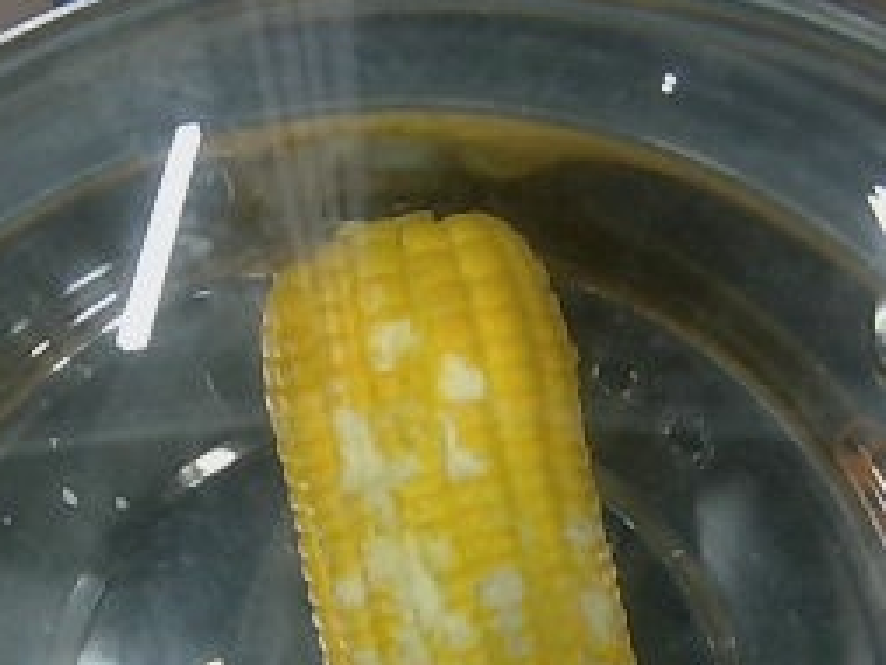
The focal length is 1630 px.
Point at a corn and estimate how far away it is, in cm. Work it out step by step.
Position in the image: (418, 365)
Endpoints: (295, 526), (591, 469)
Apparent size = √((591 − 295)² + (526 − 469)²) = 301 px
Actual size ≈ 4.8 cm
Distance from the camera = focal length × actual size / apparent size = 1630 × 4.8 / 301 = 26.0 cm
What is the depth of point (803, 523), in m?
0.28
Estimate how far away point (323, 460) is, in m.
0.25
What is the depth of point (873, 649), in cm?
27.7
